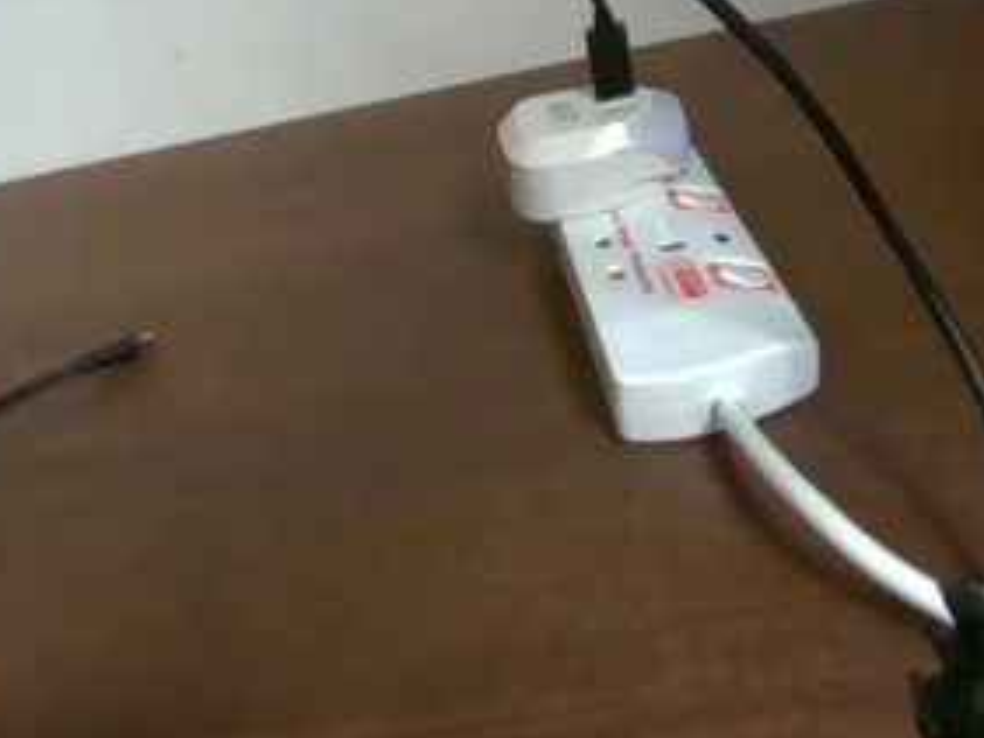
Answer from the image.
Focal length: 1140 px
Question: Would the white adapter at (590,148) be narrow enough to fit between fingers spread 6 centimetres apart? Reply YES or NO.
Answer: YES.

Question: Which direction on screen, down or up, brings the white adapter to the white elongated power strip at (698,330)?
Answer: down

